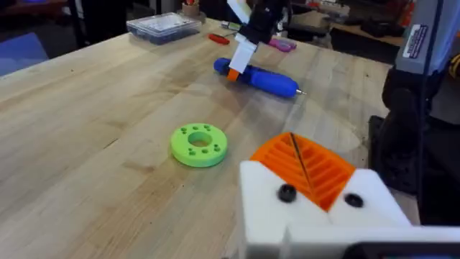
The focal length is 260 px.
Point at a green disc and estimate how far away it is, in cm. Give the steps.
Pixel: (198, 139)
Endpoints: (171, 145), (226, 145)
Span in the image = 226 - 171 = 55 px
Real span: about 8.4 cm
Distance from the camera = focal length * real span / span in the image = 260 * 8.4 / 55 = 39.7 cm
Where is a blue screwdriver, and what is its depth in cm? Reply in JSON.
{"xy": [274, 83], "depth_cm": 56.7}
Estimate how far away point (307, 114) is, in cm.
54.6
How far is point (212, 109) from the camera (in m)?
0.517
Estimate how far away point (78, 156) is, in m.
0.378
